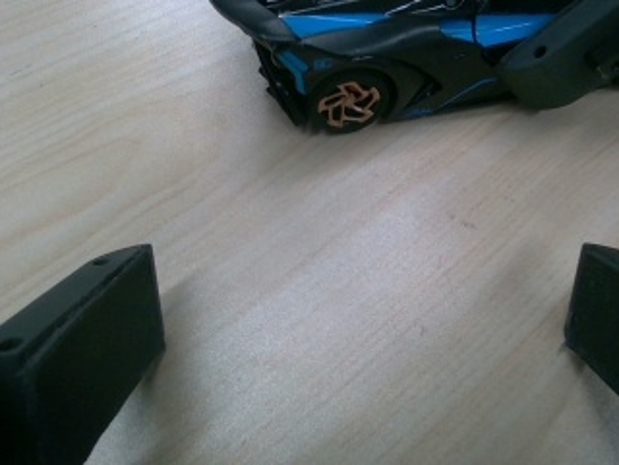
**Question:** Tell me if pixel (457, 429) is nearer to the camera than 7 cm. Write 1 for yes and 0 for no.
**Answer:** 0

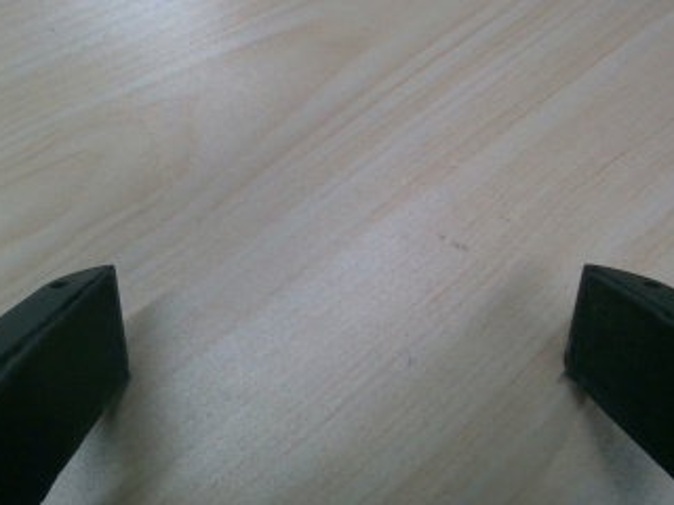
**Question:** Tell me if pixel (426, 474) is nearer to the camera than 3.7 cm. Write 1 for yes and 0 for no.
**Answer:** 0

